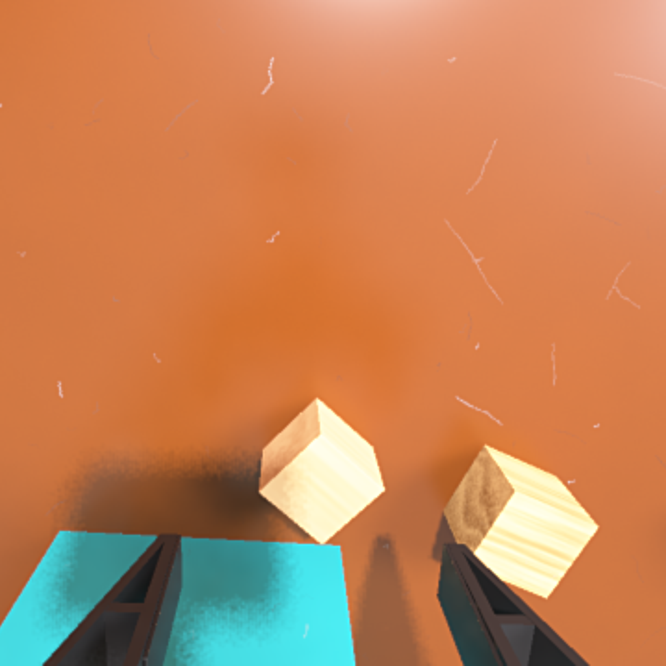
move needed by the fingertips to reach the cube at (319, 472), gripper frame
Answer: Right 3 millimeters / up 9 millimeters / forward 25 millimeters.
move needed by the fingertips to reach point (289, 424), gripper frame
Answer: Left 4 millimeters / up 12 millimeters / forward 48 millimeters.
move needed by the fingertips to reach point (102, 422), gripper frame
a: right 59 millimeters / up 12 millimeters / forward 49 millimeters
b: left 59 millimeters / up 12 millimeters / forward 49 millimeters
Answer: b
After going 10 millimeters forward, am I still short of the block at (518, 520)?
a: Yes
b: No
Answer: a
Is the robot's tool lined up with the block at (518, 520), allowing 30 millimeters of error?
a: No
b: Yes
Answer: a
